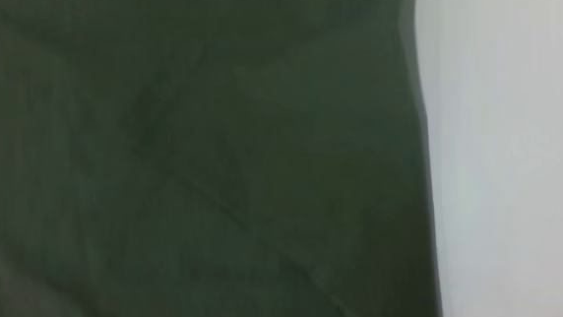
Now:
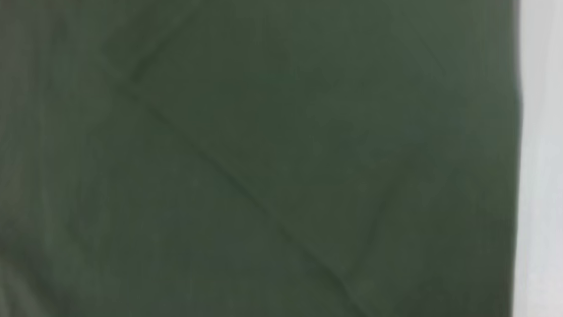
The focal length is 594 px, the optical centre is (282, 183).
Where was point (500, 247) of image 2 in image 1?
[419, 231]
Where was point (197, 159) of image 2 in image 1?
[194, 197]
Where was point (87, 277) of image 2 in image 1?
[124, 300]
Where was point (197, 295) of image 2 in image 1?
[205, 303]
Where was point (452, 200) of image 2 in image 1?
[380, 200]
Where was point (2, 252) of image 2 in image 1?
[60, 291]
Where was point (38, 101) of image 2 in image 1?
[74, 169]
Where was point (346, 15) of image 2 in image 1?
[288, 70]
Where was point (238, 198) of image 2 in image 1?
[227, 222]
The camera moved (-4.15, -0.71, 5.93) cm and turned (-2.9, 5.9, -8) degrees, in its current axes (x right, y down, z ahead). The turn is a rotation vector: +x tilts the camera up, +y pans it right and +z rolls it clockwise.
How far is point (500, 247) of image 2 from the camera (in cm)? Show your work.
In image 1: (419, 231)
Lens distortion: small
Corrected for the turn = (419, 231) rotated by (2.9, -5.9, 8) degrees = (350, 214)
Shift in x = 350 - 500 = -150 px
Pixels from centre = 350 - 282 = 68 px
Depth = (focal length * move right - pixels from centre * move ahead) / shift = (594 * (-4.15) - 68 * 5.93) / (-150) = (-2465.1 - 403.24) / (-150) = -2868.34 / (-150) = 19.1 cm
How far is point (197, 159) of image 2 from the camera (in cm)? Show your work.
In image 1: (194, 197)
Lens distortion: small
Corrected for the turn = (194, 197) rotated by (2.9, -5.9, 8) degrees = (131, 150)
Shift in x = 131 - 197 = -66 px
Pixels from centre = 131 - 282 = -151 px
Depth = (focal length * move right - pixels from centre * move ahead) / shift = (594 * (-4.15) - (-151) * 5.93) / (-66) = (-2465.1 - (-895.43)) / (-66) = -1569.67 / (-66) = 23.8 cm
